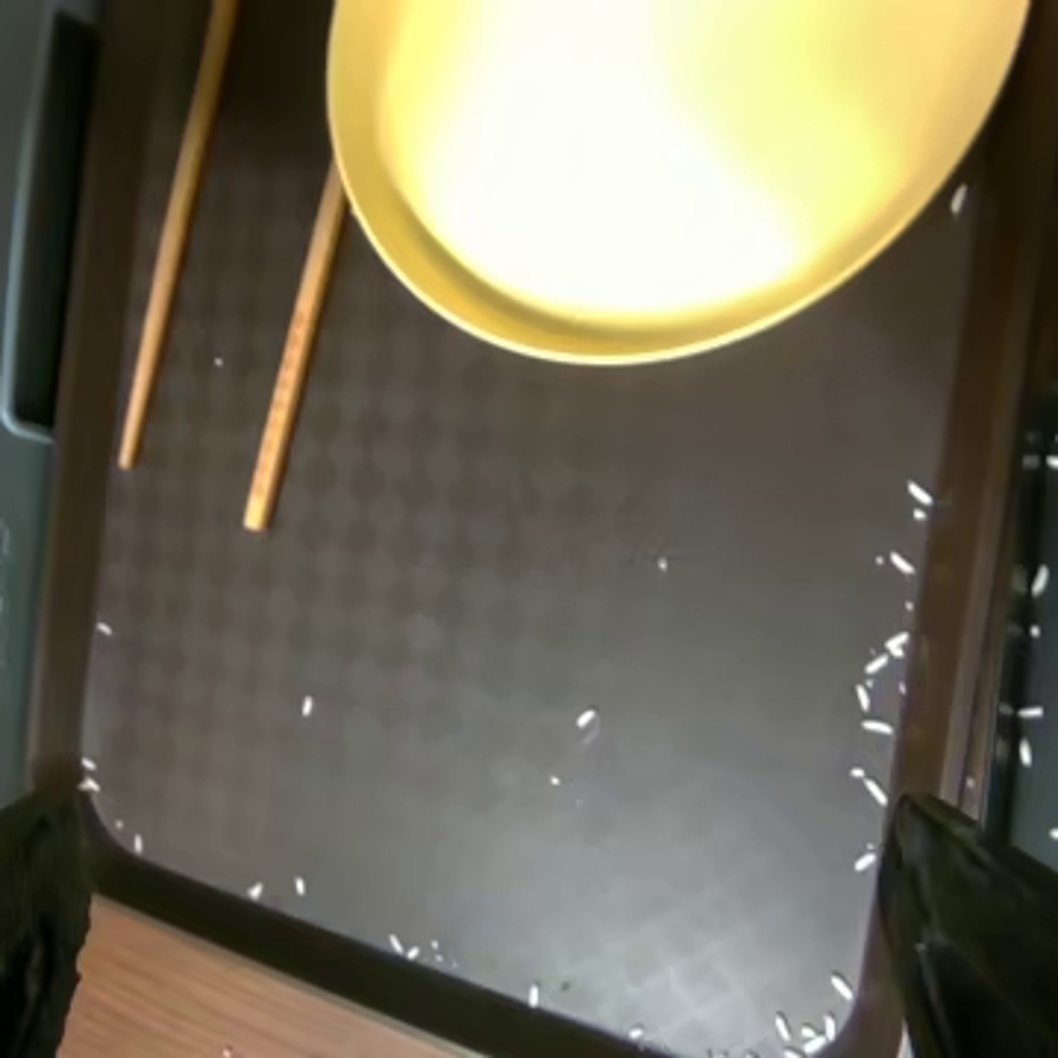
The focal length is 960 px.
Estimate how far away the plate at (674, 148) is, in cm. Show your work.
True size ≈ 16.1 cm
Edges: (345, 183), (941, 183)
Size in the image = 941 - 345 = 596 px
Depth = focal length * true size / size in the image = 960 * 16.1 / 596 = 25.9 cm
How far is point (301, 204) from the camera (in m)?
0.31
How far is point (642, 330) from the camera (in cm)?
26.0
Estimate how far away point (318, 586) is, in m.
0.31
